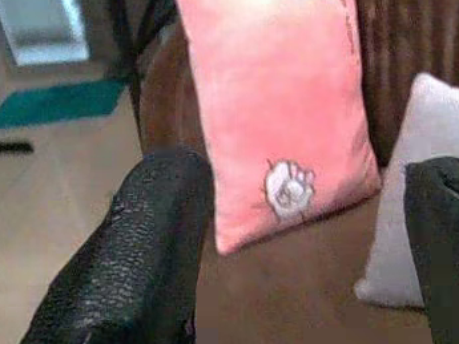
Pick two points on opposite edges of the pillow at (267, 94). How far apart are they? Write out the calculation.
True span ≈ 23.1 cm
Opposite edges: (200, 107), (361, 78)
Span in pixels = √((361 - 200)² + (107 - 78)²) = 164 px
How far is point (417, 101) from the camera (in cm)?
63.6
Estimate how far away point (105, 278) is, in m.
0.063
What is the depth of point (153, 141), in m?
0.788
